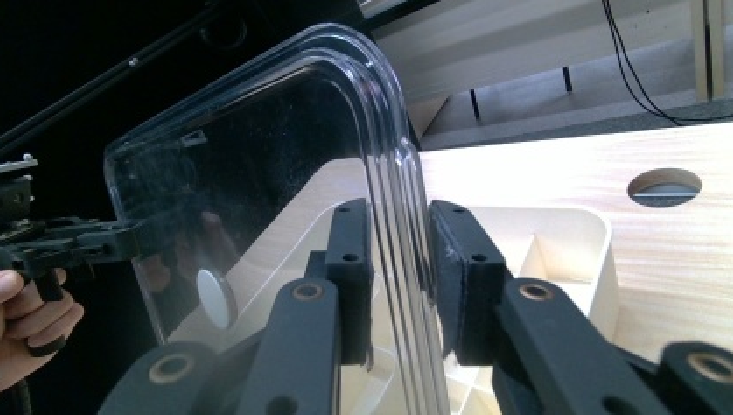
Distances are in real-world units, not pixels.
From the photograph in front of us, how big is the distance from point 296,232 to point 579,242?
0.20 meters

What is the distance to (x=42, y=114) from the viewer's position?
102.5 cm

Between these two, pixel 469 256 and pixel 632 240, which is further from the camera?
pixel 632 240

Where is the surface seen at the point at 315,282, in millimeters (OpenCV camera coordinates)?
(-10, 14, 73)

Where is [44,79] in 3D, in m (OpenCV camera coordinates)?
(-0.886, -0.352, 1.036)

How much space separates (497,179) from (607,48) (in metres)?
1.18

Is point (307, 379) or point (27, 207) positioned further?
point (27, 207)

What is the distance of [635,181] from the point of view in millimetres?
344

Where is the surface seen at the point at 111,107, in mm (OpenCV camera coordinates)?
(-779, -304, 1147)

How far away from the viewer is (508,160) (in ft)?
1.51

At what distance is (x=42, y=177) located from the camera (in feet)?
3.38

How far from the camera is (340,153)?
16.5cm

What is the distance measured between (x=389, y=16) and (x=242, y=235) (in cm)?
152.1

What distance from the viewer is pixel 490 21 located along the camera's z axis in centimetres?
139.6

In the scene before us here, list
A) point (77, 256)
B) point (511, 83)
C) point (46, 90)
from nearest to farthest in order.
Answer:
point (77, 256) < point (46, 90) < point (511, 83)

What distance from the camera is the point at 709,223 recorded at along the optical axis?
28.2cm

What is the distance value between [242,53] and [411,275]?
1.62m

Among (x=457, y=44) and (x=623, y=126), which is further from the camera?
(x=457, y=44)

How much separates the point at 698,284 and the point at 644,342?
56mm

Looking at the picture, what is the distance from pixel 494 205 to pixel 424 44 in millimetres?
1456

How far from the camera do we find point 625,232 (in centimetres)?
31.1

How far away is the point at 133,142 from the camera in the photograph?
0.27 meters

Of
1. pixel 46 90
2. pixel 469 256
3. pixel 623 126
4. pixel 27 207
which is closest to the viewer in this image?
pixel 469 256
